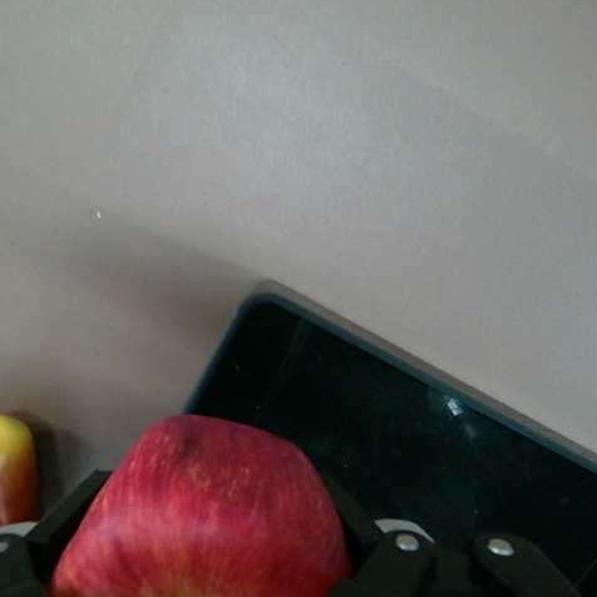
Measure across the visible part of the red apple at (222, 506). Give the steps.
Real size ~ 5.5 cm
Edge pixels: (90, 506), (335, 506)
Size in pixels = 335 - 90 = 245 px
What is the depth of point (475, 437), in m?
0.316
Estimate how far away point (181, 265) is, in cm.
30.3
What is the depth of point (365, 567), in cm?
9.7
